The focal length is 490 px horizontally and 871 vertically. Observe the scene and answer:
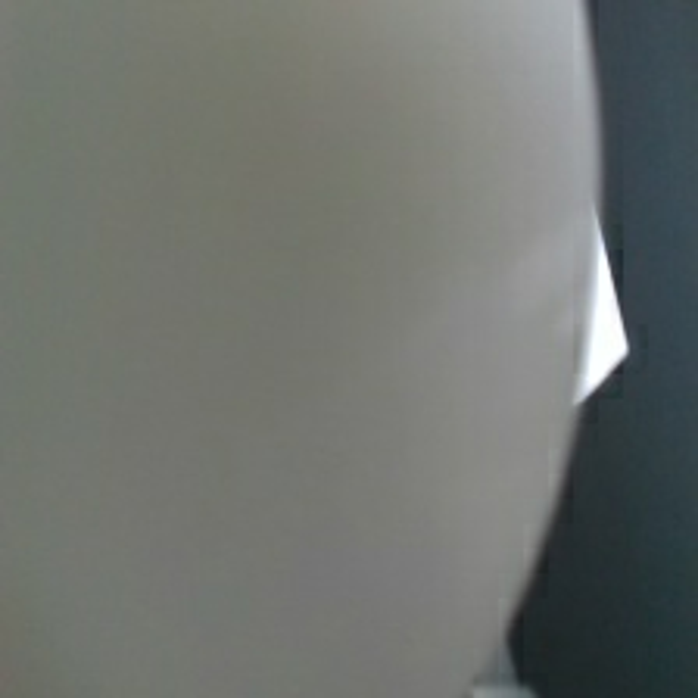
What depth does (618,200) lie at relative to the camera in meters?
0.194

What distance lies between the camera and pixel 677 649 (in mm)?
244

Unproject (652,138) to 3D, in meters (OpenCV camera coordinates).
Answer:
(0.114, -0.044, 0.189)

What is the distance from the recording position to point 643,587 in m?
0.234

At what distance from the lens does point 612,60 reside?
0.182m

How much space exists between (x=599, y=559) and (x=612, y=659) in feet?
0.117

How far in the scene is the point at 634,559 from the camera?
23.1cm

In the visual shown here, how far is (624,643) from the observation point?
0.241 m

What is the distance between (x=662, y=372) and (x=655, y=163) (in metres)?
0.052

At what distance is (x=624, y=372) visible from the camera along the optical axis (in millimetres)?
209

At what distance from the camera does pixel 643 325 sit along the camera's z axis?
20.6 cm

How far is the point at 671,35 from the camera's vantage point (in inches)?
7.14

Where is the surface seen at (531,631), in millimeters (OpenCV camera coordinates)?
(85, 77, 236)

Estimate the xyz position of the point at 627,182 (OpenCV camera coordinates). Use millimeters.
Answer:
(106, -35, 192)
